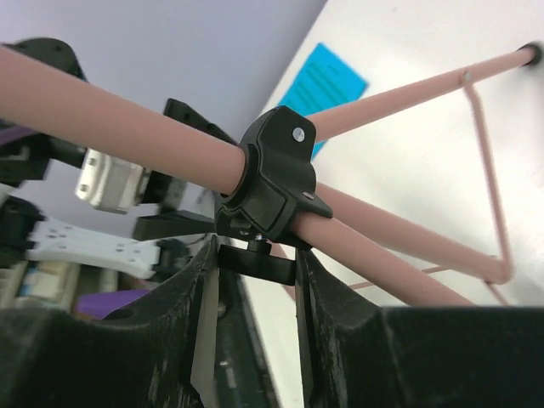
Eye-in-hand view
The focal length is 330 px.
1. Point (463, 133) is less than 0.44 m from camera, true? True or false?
true
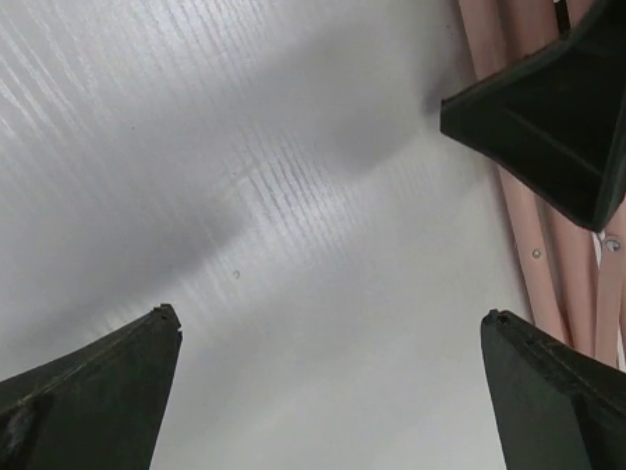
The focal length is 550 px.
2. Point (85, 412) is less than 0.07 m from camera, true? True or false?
false
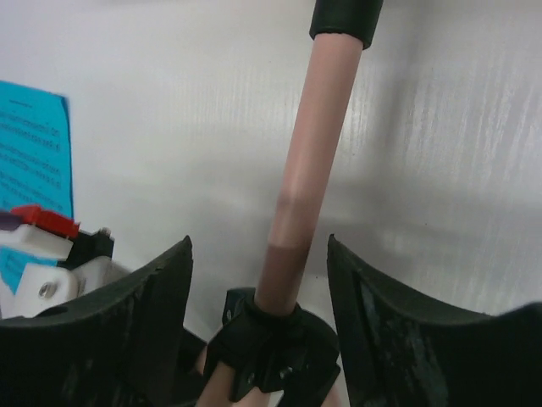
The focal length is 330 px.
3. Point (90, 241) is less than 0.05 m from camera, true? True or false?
false
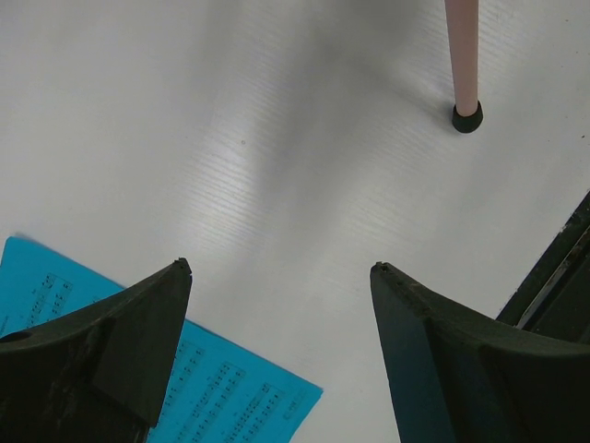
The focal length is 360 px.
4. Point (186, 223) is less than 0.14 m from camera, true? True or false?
false
